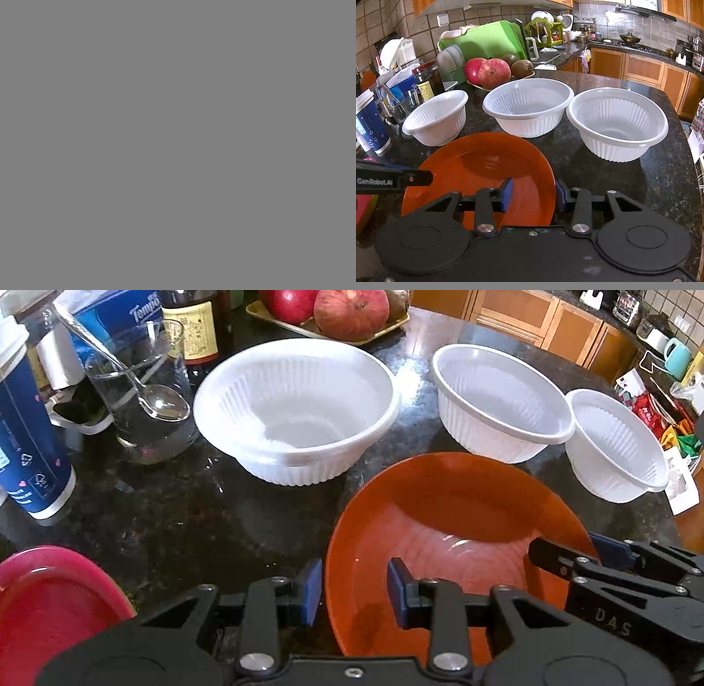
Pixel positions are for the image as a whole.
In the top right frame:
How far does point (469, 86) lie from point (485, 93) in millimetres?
110

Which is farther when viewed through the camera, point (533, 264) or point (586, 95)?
point (586, 95)

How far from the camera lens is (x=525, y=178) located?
0.582 ft

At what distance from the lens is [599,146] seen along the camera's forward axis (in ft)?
0.543

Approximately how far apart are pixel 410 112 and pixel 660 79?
104.03 inches

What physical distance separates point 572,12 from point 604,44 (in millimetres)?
937

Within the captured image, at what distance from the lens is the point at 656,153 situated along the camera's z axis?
191mm

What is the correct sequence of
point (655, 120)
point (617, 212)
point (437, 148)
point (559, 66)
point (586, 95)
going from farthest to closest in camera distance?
point (559, 66), point (437, 148), point (586, 95), point (655, 120), point (617, 212)

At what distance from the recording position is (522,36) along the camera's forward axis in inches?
19.78

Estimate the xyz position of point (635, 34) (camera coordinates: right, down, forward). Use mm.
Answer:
(1676, -1798, 1834)

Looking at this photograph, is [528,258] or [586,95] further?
[586,95]

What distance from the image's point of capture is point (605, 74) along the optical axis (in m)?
2.100

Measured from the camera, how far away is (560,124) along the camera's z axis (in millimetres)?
262

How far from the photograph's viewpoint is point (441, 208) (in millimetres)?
72

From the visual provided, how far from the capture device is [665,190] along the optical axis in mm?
146

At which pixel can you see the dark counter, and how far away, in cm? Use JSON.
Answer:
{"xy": [660, 173], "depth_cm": 16.5}

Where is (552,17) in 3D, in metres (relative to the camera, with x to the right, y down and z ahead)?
(0.212, -1.469, 1.489)

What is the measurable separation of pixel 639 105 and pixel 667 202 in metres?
0.140
